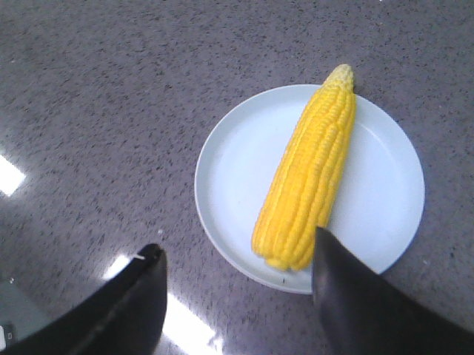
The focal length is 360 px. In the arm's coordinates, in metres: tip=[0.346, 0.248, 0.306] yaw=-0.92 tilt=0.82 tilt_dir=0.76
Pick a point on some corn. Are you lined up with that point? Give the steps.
Corn: at (300, 199)
Going straight down, the gripper lands at: (273, 315)
Error right in the image ≈ 0.028 m
Error up in the image ≈ 0.076 m
Image right, in the arm's axes = (cos(yaw), sin(yaw)) = (cos(-0.92), sin(-0.92)) = (0.606, -0.796)
Image up, in the arm's axes = (-sin(yaw), cos(yaw)) = (0.796, 0.606)
Move = error right · image right + error up · image up = 0.028 · (0.606, -0.796) + 0.076 · (0.796, 0.606) = (0.077, 0.024) m
New position = tip + move = (0.346, 0.248) + (0.077, 0.024) = (0.423, 0.272) m
Length of the move = √(0.077² + 0.024²) = 0.081 m
Lined up (within 0.02 m)? 0.081 ≥ 0.02, so no
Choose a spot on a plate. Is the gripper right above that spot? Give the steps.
Plate: at (375, 216)
Going straight down, the gripper lands at: (273, 315)
Error right in the image ≈ 0.089 m
Error up in the image ≈ 0.072 m
Image right, in the arm's axes = (cos(yaw), sin(yaw)) = (cos(-0.92), sin(-0.92)) = (0.606, -0.796)
Image up, in the arm's axes = (-sin(yaw), cos(yaw)) = (0.796, 0.606)
Move = error right · image right + error up · image up = 0.089 · (0.606, -0.796) + 0.072 · (0.796, 0.606) = (0.111, -0.027) m
New position = tip + move = (0.346, 0.248) + (0.111, -0.027) = (0.457, 0.221) m
Length of the move = √(0.111² + (-0.027)²) = 0.114 m
Lined up (within 0.02 m)? 0.114 ≥ 0.02, so no
